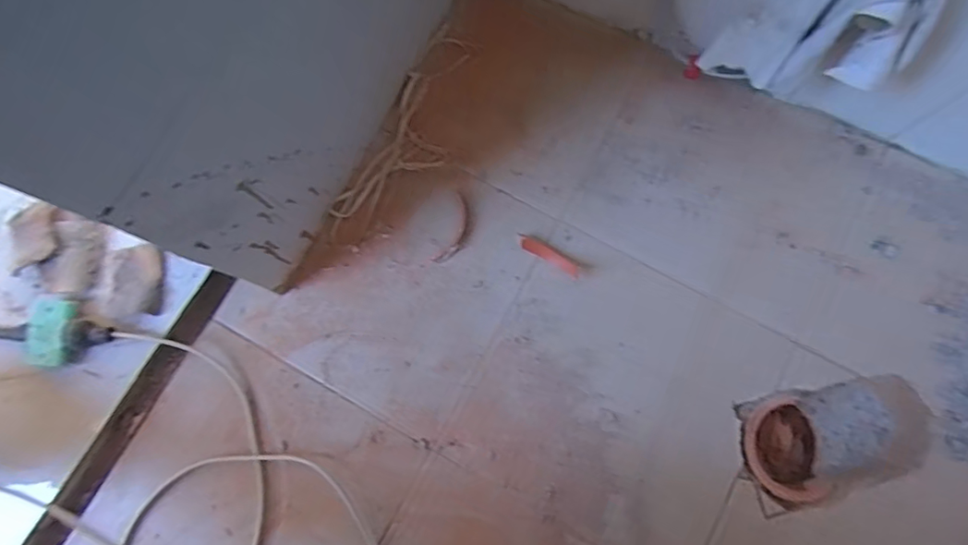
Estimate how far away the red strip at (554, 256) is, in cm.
60.4
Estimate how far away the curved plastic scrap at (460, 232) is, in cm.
60.6
